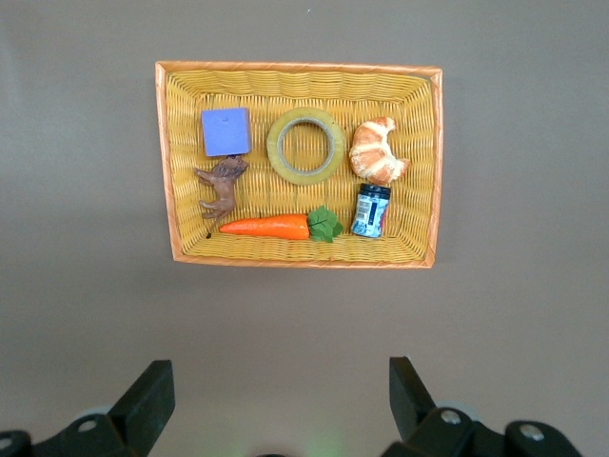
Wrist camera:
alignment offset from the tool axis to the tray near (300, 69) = Right 5 millimetres; up 235 millimetres.
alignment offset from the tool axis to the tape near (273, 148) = Left 35 millimetres; up 136 millimetres.
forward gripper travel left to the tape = 406 millimetres.
